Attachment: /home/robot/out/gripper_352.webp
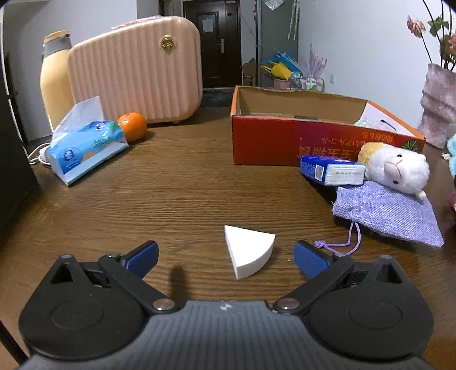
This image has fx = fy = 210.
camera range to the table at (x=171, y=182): 267 mm
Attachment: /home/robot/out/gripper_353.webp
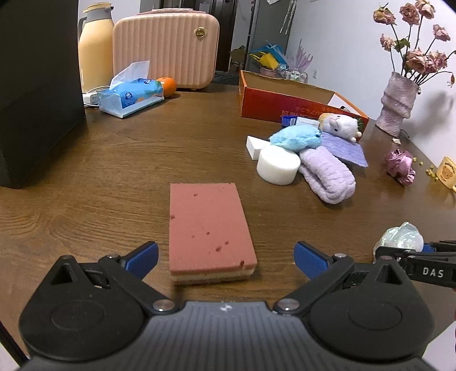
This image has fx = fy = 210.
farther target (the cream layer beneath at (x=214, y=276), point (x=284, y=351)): the cream layer beneath at (x=214, y=276)
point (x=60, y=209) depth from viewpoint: 207 mm
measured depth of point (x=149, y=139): 342 mm
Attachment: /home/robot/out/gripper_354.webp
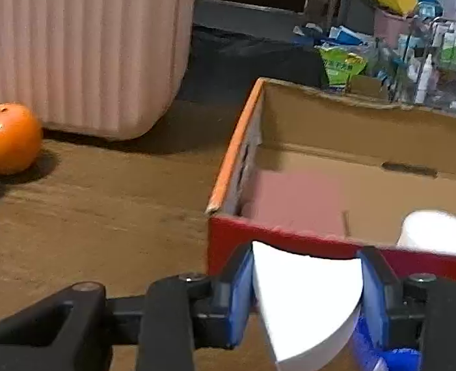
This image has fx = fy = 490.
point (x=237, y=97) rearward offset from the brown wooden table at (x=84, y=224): 881 mm
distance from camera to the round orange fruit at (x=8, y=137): 369 mm
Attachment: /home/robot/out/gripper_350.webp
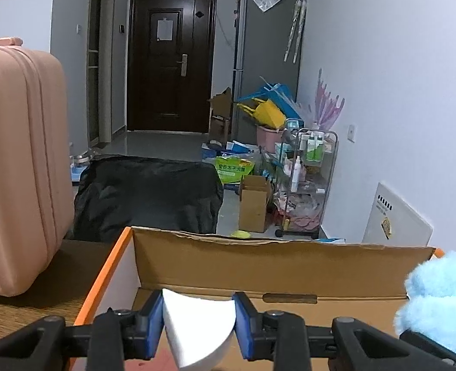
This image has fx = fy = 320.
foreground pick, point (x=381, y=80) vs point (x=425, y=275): point (x=425, y=275)
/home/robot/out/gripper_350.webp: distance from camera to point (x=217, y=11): 3955 mm
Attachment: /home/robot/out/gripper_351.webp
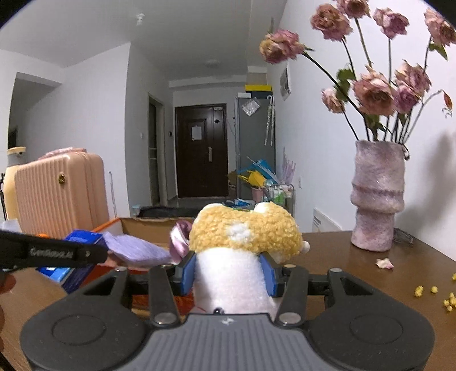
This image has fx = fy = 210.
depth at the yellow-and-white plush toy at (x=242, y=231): 143 mm
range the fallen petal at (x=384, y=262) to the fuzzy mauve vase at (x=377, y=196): 134 mm
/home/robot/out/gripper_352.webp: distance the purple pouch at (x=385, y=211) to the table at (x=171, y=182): 248 mm
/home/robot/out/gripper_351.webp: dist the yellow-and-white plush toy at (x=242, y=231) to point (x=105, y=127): 3002 mm
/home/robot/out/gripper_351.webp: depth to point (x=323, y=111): 1134 mm
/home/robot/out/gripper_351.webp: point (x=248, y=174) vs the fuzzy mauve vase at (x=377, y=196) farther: point (x=248, y=174)
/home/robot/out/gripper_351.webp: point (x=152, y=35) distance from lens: 2067 mm
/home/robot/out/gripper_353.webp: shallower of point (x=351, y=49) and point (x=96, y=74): point (x=96, y=74)
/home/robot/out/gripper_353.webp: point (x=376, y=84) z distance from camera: 901 mm
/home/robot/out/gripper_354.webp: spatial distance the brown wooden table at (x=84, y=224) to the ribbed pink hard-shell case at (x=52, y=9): 183 mm
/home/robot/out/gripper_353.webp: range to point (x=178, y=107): 461 mm
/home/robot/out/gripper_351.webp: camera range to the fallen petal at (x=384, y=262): 315 mm
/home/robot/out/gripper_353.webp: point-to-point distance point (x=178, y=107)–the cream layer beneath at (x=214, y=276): 408 mm
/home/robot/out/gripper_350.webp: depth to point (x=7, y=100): 195 mm
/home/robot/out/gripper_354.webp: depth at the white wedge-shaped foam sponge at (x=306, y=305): 127 mm
